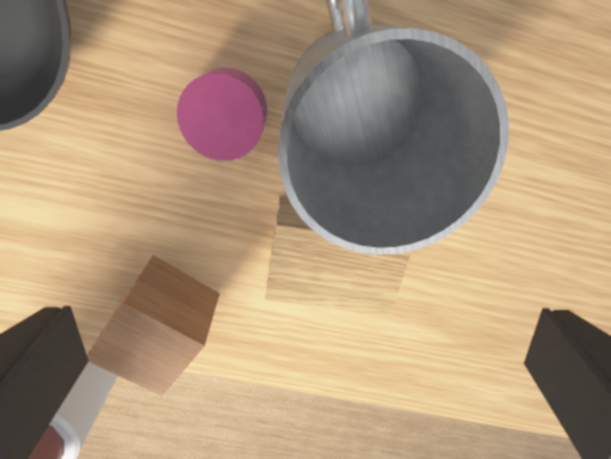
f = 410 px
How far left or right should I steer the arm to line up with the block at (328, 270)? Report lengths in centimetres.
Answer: right: 1.3 centimetres
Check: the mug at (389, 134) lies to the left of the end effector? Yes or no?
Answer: no
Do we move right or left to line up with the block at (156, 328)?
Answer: left
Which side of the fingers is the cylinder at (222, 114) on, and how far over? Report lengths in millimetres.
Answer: left: 44 millimetres
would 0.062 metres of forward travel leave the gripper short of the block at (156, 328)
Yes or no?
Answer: yes
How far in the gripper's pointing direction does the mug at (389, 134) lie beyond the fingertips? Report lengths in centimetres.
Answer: 17.6 centimetres
